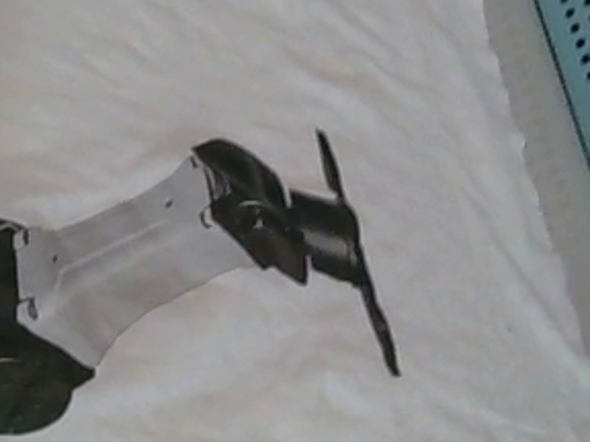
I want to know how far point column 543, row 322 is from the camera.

18.4in

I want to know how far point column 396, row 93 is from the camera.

17.9in

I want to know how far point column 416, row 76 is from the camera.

18.9in

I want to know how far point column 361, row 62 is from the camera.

17.3in

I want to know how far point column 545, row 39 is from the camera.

26.6in

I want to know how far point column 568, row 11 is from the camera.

26.3in

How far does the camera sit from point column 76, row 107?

10.9in

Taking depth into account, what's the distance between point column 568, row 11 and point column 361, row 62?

11.8in

